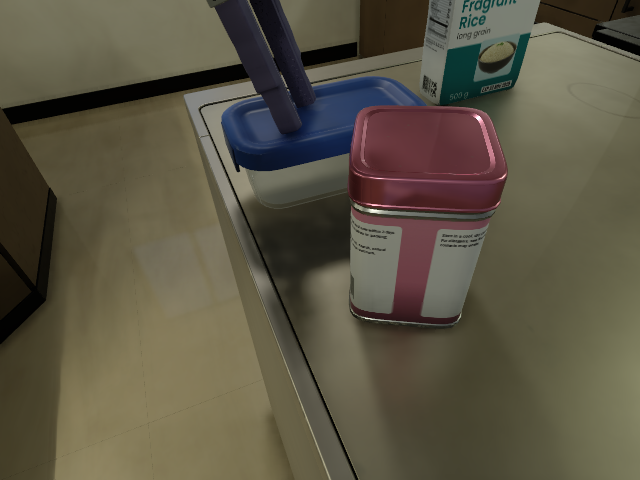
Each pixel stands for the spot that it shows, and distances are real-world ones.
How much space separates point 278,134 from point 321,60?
274.4 centimetres

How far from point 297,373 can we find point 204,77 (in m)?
2.703

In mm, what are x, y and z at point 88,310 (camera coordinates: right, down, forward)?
(-765, 233, 1370)

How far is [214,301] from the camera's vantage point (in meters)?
1.374

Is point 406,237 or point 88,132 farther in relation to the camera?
point 88,132

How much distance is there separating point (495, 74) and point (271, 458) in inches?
37.55

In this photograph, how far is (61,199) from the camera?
5.997ft

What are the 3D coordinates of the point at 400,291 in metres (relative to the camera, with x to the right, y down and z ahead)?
(0.048, 0.031, 0.249)

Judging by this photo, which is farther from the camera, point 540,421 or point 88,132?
point 88,132

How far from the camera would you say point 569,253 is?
311mm

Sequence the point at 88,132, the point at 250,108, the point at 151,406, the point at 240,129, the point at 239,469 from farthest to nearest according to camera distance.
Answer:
the point at 88,132 > the point at 151,406 > the point at 239,469 > the point at 250,108 > the point at 240,129

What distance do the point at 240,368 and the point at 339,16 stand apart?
239.2 centimetres

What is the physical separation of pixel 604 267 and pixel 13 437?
1.360 metres

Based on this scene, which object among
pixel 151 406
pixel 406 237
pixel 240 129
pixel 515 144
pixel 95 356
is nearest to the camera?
pixel 406 237

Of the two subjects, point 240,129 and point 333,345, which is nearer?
point 333,345

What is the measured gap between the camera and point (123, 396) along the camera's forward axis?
3.759ft

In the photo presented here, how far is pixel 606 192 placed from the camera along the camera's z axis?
14.24 inches

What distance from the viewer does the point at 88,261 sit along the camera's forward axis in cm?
153.8

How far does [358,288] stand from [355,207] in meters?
0.064

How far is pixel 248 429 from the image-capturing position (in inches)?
41.94

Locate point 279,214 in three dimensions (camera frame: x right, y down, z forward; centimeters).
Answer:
(-3.5, -2.2, 35.9)

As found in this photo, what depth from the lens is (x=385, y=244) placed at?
224mm

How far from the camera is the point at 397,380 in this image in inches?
9.60
